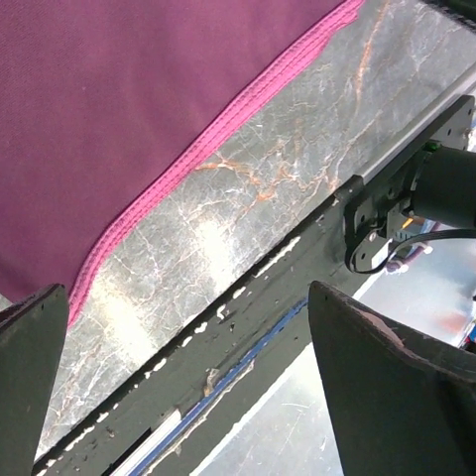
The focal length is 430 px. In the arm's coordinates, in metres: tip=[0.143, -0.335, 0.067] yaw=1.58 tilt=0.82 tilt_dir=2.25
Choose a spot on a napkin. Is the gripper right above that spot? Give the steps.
Napkin: at (12, 119)
Going straight down, the gripper lands at: (106, 245)
Offset right in the image ≈ -0.031 m
Offset up in the image ≈ 0.056 m
Image right, in the arm's axes = (cos(yaw), sin(yaw)) = (cos(1.58), sin(1.58)) = (-0.009, 1.000)
Image up, in the arm's axes = (-sin(yaw), cos(yaw)) = (-1.000, -0.009)
Move = offset right × image right + offset up × image up = -0.031 × (-0.009, 1.000) + 0.056 × (-1.000, -0.009) = (-0.056, -0.032) m
Target = tip + move = (0.143, -0.335) + (-0.056, -0.032) = (0.087, -0.367) m
Distance to move = √((-0.056)² + (-0.032)²) = 0.064 m
Lined up (within 0.02 m)? 0.064 ≥ 0.02, so no
